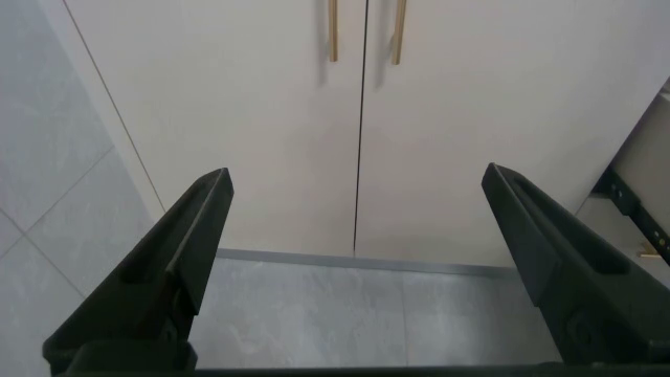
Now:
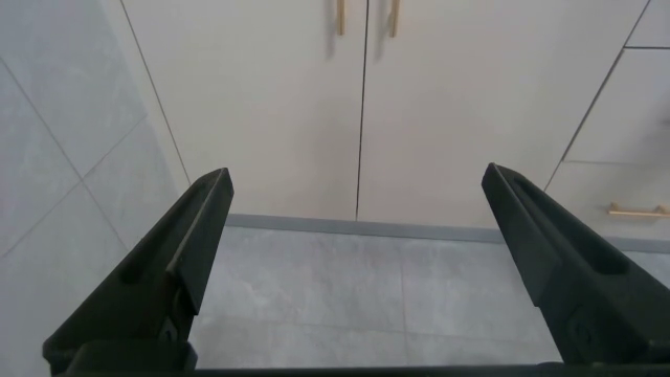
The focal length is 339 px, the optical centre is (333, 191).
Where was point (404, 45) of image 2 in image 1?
[410, 71]
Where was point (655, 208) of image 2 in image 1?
out of view
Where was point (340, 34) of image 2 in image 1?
[334, 60]
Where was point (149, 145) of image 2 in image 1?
[117, 180]
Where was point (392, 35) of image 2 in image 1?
[394, 62]
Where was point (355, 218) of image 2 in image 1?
[353, 254]
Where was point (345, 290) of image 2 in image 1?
[342, 334]
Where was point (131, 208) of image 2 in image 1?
[94, 256]
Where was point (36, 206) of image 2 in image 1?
out of view
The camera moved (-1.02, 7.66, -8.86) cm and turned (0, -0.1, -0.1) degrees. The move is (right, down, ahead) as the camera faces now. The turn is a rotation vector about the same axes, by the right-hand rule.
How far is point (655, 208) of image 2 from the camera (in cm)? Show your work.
Same point in image 1: out of view, so can't triangulate
Depth by eye ≈ 80.3 cm
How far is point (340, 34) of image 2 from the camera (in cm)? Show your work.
Same point in image 1: (334, 60)
Lens distortion: small
Corrected for the turn = (334, 60) rotated by (0, 0.1, 0.1) degrees = (335, 60)
Disparity in y = 60 - 34 = 26 px
Pixels from centre = 60 - 191 = -131 px
Depth = (focal length · move down - pixels from centre · move ahead) / disparity = (339 · 7.66 - (-131) · (-8.86)) / 26 = (2596.74 - 1160.66) / 26 = 1436.08 / 26 = 55.2 cm
